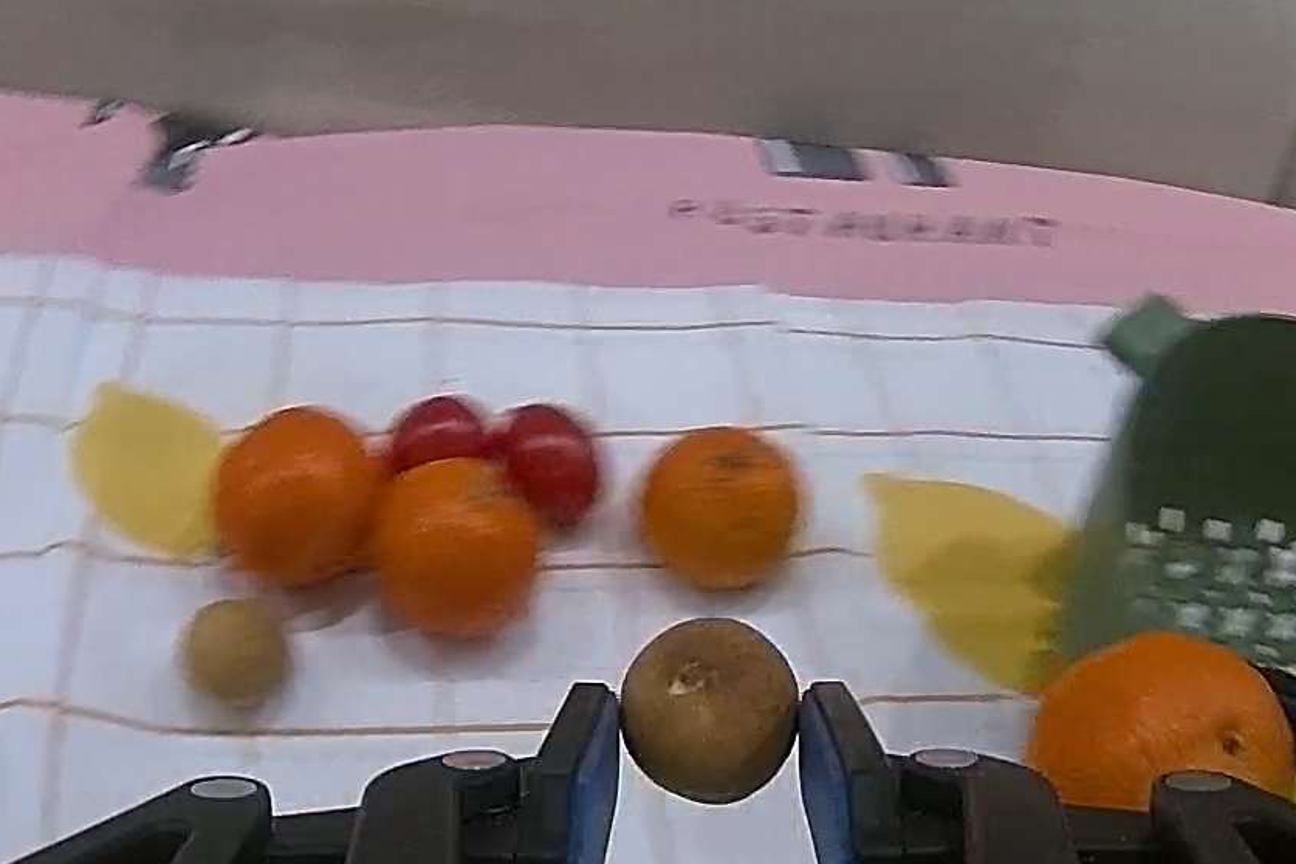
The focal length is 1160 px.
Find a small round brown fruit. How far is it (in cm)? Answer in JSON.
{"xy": [711, 692], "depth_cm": 15.0}
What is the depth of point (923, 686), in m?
0.307
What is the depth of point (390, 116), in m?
0.471
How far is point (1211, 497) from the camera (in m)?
0.362
